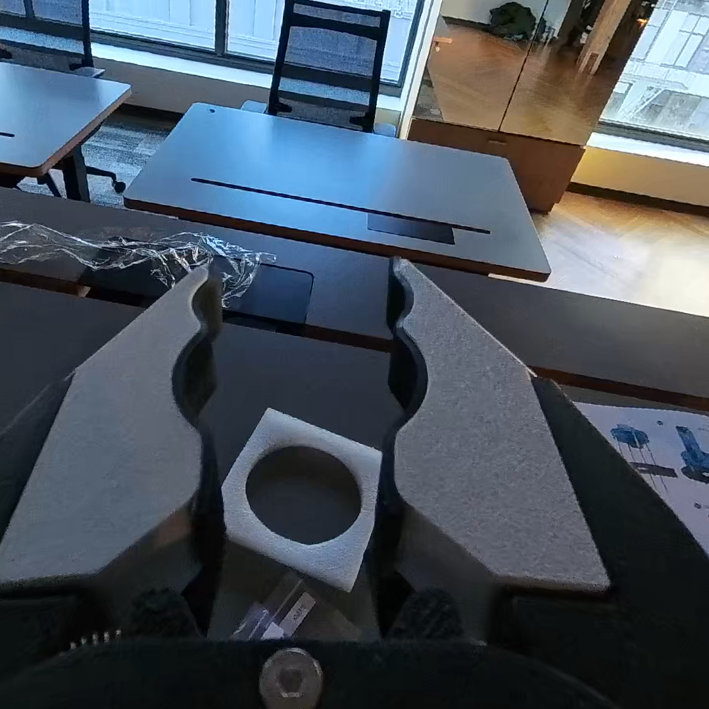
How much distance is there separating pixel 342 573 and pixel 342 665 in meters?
0.36

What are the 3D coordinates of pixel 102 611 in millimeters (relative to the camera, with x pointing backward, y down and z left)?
(-64, 31, 31)

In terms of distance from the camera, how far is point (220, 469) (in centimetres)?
43.4

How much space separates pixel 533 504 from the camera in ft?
0.25

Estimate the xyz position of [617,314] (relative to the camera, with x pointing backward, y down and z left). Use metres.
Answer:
(-0.708, -0.056, -0.329)

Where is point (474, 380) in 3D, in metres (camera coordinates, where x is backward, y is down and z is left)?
(-0.095, 0.004, -0.020)

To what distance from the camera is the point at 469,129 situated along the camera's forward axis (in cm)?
283.8

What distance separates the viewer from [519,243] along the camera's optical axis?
5.268 feet

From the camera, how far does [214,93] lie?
120.99 inches

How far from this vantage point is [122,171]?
105.02 inches

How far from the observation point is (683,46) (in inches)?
124.39

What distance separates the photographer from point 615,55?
8.497 ft

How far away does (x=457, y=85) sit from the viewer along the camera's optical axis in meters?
2.71
